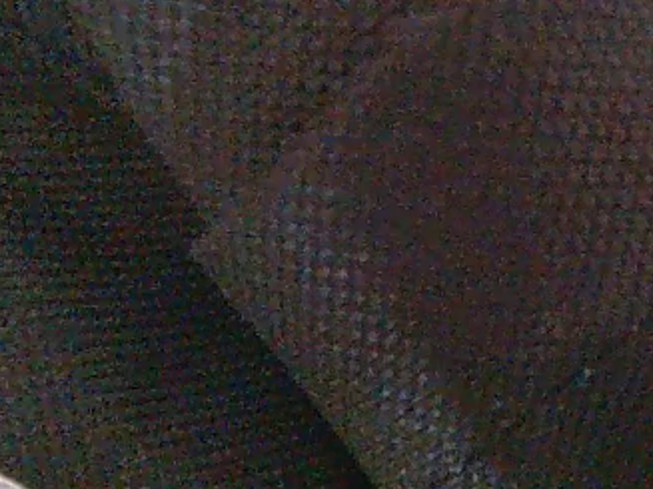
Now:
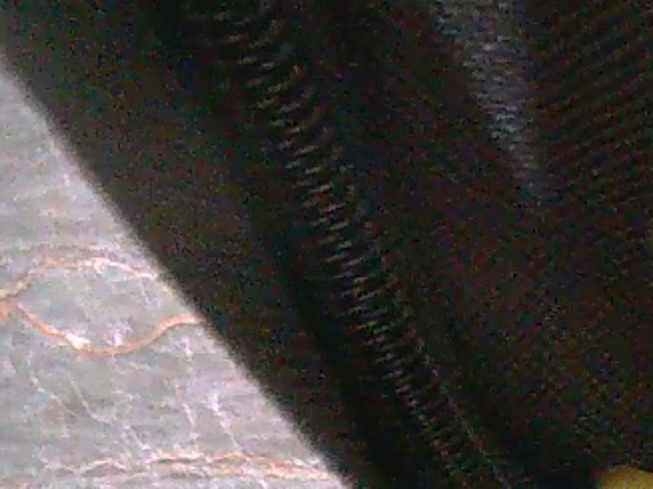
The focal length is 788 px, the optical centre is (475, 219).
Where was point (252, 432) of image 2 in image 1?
out of view
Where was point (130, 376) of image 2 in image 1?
out of view
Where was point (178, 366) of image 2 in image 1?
out of view
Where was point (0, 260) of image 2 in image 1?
out of view
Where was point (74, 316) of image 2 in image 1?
out of view
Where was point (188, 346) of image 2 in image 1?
out of view
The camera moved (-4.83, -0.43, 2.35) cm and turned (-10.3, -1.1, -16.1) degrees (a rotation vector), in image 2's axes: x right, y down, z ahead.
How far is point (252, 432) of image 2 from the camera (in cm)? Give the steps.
Match in image 1: out of view, so can't triangulate
Depth by eye ≈ 19.4 cm
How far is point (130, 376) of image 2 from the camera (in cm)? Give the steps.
Match in image 1: out of view, so can't triangulate
Depth by eye ≈ 18.1 cm
